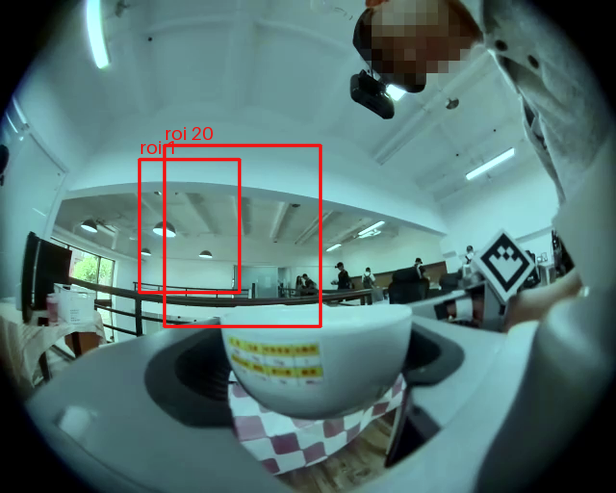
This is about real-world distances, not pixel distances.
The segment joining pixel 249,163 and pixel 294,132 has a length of 1.0 meters.
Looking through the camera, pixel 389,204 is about 2.3 meters away.
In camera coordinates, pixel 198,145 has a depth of 1.4 meters.
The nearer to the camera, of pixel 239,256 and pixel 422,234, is pixel 422,234.
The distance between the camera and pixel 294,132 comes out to 2.0 meters.
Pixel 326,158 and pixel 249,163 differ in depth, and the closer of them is pixel 249,163.
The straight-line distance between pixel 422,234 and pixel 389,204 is 3.1 meters.
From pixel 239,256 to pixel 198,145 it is 4.7 meters.
